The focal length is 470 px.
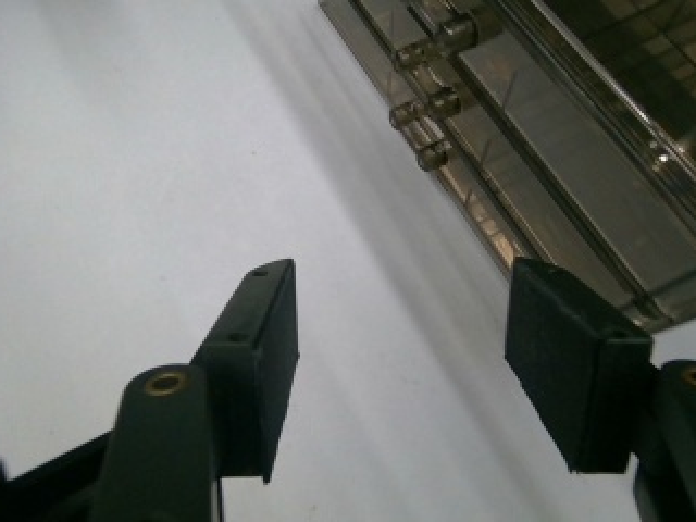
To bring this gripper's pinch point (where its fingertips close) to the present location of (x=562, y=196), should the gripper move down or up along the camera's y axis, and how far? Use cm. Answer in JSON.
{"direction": "up", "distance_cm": 2.7}

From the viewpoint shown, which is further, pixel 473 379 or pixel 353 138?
pixel 353 138

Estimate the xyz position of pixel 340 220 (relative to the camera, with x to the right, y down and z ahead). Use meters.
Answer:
(-0.003, -0.019, 0.223)

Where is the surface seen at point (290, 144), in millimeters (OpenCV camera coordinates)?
(-29, -59, 240)

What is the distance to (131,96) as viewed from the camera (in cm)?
25.6

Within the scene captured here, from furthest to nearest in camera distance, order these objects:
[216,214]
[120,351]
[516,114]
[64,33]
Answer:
[64,33] > [216,214] > [120,351] > [516,114]

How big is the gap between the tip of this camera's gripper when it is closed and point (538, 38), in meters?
0.077

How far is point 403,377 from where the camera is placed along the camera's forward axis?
7.73 inches

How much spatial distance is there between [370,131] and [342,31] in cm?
6.4

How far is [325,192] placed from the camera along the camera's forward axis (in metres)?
0.229

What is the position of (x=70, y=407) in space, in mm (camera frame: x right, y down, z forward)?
(-116, 62, 201)

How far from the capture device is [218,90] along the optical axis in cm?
25.4

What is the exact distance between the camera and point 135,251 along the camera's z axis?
224mm

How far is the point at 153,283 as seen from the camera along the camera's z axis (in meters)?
0.218

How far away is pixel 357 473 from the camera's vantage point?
18.5 centimetres

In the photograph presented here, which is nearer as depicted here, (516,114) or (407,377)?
(516,114)

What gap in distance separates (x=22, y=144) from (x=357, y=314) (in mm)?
197

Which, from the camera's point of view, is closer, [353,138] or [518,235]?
[518,235]

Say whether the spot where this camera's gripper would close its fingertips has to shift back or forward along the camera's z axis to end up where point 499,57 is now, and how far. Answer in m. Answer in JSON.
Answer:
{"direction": "forward", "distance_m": 0.030}

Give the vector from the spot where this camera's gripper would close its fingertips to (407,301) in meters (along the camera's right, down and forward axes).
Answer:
(0.014, 0.011, 0.095)

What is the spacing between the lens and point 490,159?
17.5 cm

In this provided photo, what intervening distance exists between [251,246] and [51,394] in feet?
0.344

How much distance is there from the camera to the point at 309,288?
21.3cm

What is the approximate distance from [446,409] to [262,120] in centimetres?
16.7

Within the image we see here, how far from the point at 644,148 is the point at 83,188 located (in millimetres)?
239

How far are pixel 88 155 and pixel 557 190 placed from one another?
22.4 centimetres

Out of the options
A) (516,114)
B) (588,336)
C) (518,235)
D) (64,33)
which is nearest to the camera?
(588,336)
